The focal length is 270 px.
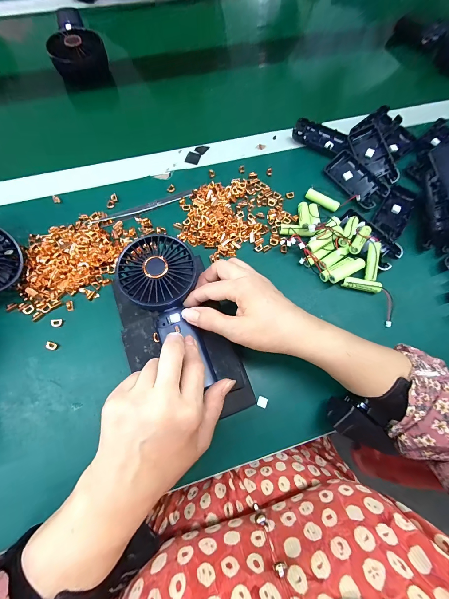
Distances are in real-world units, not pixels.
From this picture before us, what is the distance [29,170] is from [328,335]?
103.9cm

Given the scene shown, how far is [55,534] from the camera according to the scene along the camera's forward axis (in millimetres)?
188

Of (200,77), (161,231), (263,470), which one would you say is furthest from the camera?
(200,77)

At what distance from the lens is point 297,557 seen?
20.4cm

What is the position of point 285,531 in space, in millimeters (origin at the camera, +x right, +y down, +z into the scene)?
(51, 195, 225)

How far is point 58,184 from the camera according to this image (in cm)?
38.4

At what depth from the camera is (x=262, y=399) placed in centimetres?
30.9

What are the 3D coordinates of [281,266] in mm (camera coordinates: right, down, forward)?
(79, -45, 368)

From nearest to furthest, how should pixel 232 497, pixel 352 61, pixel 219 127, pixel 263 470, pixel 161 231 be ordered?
pixel 232 497 → pixel 263 470 → pixel 161 231 → pixel 219 127 → pixel 352 61

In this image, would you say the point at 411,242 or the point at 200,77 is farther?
the point at 200,77

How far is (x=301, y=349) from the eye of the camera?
0.260 metres

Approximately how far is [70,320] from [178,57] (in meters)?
0.963

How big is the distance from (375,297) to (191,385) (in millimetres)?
281

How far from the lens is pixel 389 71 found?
1.221 m

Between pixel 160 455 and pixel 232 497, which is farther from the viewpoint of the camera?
pixel 232 497

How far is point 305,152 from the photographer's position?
0.434 meters

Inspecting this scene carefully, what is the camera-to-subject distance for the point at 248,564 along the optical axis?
0.201 metres

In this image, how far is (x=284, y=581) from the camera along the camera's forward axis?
0.190 metres

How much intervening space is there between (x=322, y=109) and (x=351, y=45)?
0.409 metres

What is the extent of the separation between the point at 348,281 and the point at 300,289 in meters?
0.063

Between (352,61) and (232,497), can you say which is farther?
(352,61)

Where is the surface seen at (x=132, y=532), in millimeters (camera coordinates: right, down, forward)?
(-67, 170, 196)

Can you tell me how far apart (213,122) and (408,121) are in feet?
2.255
